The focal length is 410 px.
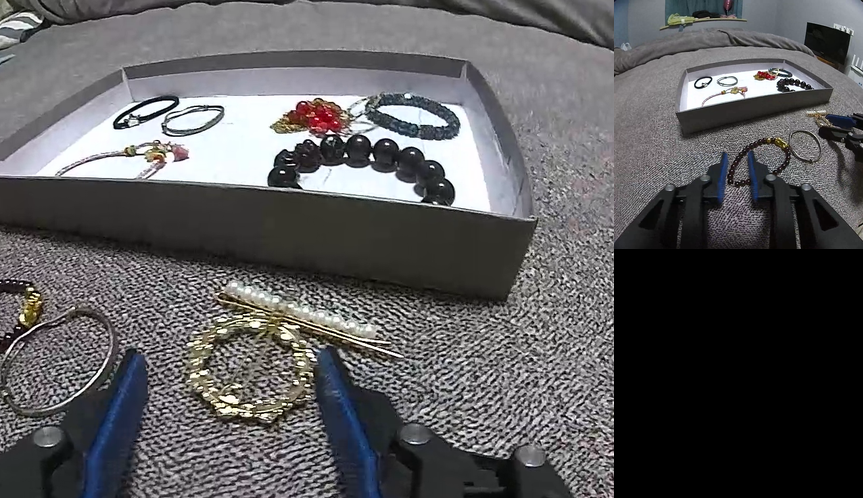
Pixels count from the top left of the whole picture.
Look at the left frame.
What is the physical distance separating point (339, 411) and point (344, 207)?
6.5cm

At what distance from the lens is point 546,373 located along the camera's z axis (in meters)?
0.114

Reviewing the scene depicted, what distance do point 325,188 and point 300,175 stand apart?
0.017m

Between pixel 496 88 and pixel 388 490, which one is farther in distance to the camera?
pixel 496 88

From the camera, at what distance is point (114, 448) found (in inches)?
2.93

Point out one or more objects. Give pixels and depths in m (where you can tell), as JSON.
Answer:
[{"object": "gold ring brooch", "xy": [249, 375]}, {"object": "bangle", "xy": [58, 369]}, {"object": "bead bracelet", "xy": [3, 316]}, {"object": "tray", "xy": [252, 224], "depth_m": 0.144}, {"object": "pearl hair clip", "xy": [302, 316], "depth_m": 0.136}]

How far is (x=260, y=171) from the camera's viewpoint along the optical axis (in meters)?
0.213

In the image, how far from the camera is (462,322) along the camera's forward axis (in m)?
0.133

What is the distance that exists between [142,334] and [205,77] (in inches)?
9.69

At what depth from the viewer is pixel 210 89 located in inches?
12.21

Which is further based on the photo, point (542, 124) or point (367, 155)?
point (542, 124)

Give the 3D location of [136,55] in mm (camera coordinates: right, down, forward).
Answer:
(-213, -258, 455)

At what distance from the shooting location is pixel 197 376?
0.117 meters

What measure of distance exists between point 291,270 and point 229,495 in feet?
0.278

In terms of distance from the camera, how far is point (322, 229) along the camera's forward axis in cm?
13.9

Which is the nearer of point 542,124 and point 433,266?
point 433,266

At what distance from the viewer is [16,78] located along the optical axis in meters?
0.484

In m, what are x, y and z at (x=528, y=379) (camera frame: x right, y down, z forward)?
(0.074, 0.040, 0.113)
